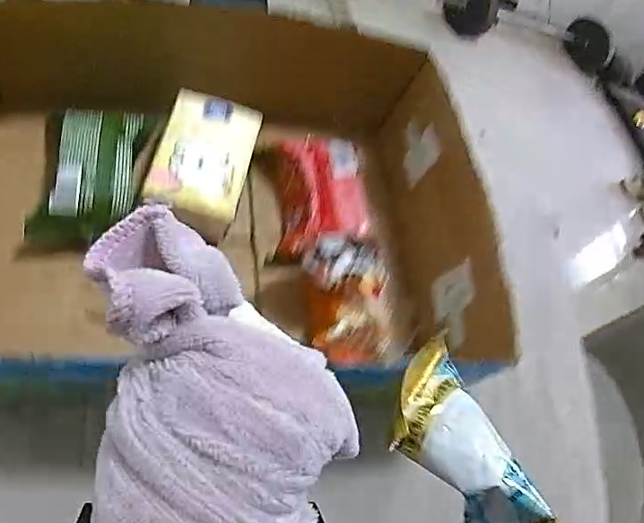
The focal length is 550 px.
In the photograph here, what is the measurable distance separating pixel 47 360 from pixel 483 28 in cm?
218.1

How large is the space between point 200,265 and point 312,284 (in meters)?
0.247

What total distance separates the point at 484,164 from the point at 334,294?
1.524 m

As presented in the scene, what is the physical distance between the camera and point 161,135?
36.9 centimetres

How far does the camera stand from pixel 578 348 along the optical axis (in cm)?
47.8

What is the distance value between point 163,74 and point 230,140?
0.083 metres

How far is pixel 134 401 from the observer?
3.29 inches

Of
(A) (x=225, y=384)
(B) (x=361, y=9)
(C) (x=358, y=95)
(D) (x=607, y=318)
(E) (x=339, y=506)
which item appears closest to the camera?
(A) (x=225, y=384)

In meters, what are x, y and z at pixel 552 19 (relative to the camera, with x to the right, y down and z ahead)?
(1.200, -1.241, 2.399)

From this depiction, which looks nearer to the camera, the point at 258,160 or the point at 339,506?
the point at 339,506

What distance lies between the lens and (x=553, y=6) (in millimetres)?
2325

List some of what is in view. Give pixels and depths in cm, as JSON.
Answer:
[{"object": "open cardboard box", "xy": [12, 67], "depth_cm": 34.5}, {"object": "rolled lilac towel", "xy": [211, 471], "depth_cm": 7.8}]

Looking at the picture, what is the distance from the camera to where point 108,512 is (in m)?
0.077

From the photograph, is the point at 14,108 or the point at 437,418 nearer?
the point at 437,418

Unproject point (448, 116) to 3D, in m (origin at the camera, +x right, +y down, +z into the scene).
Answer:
(0.093, -0.105, 0.379)

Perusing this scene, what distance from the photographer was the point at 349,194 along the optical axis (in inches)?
15.56

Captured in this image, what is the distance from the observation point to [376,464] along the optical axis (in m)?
0.346

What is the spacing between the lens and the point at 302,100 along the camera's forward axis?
0.435 meters
